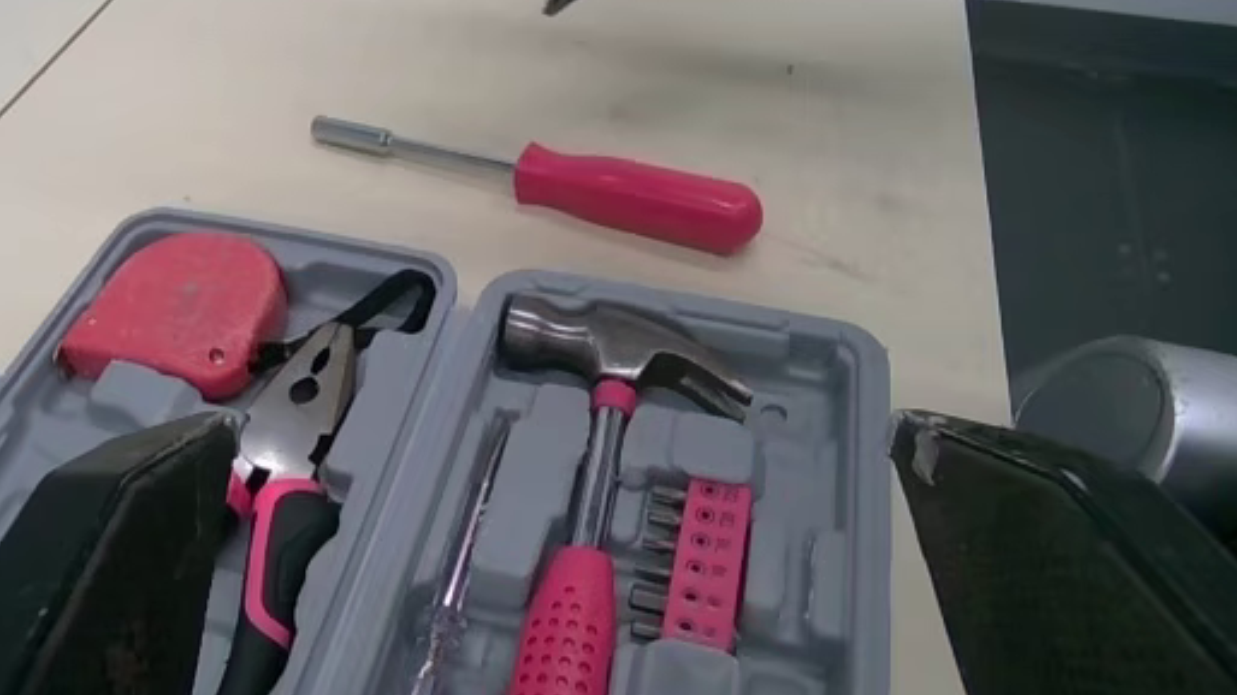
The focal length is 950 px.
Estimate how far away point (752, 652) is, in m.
0.22
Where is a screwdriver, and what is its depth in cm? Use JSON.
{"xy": [691, 210], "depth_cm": 31.4}
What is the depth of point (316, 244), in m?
0.30
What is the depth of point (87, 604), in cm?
6.4
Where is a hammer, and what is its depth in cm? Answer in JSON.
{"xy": [622, 349], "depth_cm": 27.1}
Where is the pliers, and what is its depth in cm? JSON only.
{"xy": [275, 494], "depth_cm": 24.3}
